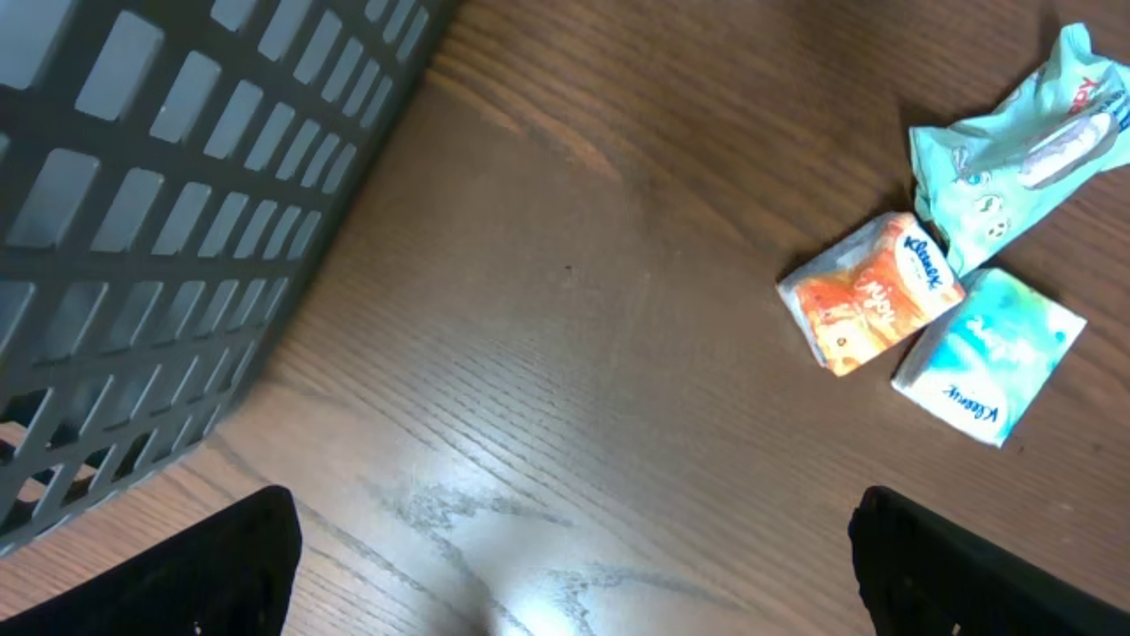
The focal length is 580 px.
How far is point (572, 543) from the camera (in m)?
0.319
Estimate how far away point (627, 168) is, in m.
0.311
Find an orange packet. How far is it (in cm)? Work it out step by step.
Pixel: (873, 290)
Opposite edges: (805, 331), (938, 247)
Size in the image = sqrt((938 - 805)^2 + (331 - 247)^2) = 157 px
Physical size: about 7.4 cm
Distance = focal length * physical size / size in the image = 580 * 7.4 / 157 = 27.3 cm
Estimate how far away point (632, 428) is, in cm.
31.5
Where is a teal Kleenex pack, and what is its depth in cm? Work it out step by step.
Pixel: (986, 354)
Opposite edges: (942, 418), (1030, 290)
Size in the image = sqrt((1030 - 942)^2 + (418 - 290)^2) = 155 px
Physical size: about 7.4 cm
Distance = focal length * physical size / size in the image = 580 * 7.4 / 155 = 27.7 cm
